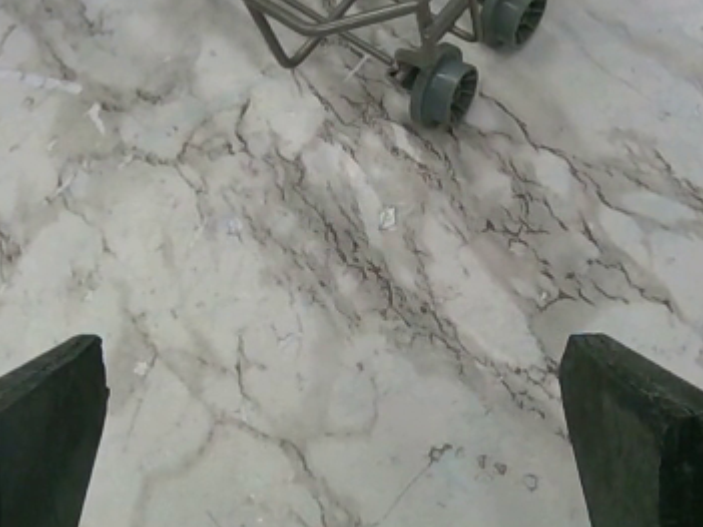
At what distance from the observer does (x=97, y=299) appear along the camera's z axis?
35.5 cm

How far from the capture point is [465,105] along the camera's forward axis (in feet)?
1.111

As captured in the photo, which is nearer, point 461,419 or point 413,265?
point 461,419

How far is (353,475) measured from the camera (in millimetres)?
308

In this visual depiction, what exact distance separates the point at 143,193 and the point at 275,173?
0.064m

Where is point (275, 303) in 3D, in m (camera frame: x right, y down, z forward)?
(-0.032, 0.017, 0.337)

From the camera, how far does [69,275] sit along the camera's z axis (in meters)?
0.362

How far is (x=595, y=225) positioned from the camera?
0.319 meters

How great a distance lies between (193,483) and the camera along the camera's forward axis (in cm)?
32.0

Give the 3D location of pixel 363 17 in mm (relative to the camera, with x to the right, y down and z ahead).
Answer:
(4, -82, 263)

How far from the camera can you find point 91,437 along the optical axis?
0.142m

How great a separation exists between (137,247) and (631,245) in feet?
0.703

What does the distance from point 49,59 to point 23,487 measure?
340mm

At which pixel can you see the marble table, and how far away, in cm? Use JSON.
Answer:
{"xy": [331, 371], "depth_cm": 32.2}

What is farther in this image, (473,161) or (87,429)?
(473,161)

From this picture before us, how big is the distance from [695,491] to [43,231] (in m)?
0.338

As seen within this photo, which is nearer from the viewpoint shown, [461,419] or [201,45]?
[461,419]

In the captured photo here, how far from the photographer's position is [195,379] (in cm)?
33.4
